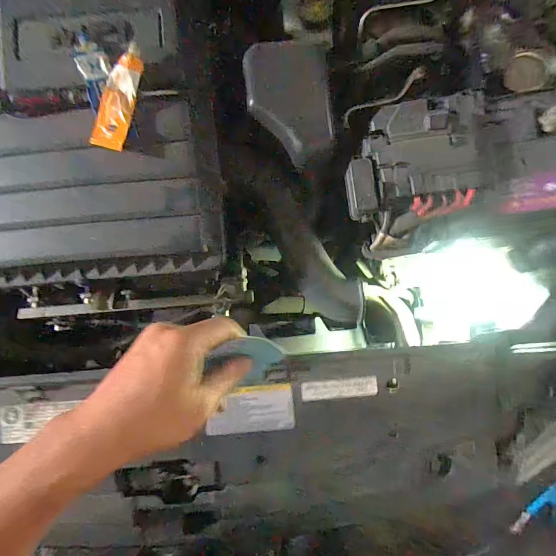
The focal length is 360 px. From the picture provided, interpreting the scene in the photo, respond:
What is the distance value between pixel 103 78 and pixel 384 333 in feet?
1.797

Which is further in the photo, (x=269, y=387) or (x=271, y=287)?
(x=271, y=287)

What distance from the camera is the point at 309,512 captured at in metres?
0.471

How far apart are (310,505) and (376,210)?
15.34 inches

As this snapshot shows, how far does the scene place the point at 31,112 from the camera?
443 mm

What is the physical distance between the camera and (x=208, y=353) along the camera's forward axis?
266 millimetres

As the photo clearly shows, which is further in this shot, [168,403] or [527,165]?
[527,165]

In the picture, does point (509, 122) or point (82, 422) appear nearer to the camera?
point (82, 422)

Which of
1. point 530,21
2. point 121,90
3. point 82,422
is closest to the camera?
point 82,422

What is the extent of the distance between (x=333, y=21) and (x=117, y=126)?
14.58 inches

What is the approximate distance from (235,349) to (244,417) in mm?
185

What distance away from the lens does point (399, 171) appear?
421mm

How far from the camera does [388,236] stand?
436 millimetres

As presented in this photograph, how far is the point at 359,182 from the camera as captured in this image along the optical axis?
427 mm

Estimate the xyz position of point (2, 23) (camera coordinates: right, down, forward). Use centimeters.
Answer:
(-32.5, -30.0, 42.4)

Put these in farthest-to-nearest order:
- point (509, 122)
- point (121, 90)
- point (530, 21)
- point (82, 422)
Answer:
point (530, 21), point (509, 122), point (121, 90), point (82, 422)

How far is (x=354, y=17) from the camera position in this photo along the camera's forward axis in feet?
1.775

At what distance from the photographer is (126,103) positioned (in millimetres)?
401

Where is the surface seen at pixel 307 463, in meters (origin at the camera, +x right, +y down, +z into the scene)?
(0.040, 0.251, 0.486)

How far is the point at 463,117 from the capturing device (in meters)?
0.430

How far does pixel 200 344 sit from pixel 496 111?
0.449 meters

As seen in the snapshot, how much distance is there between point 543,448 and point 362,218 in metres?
0.369

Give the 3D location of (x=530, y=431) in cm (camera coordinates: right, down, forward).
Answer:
(31.7, 19.3, 45.2)
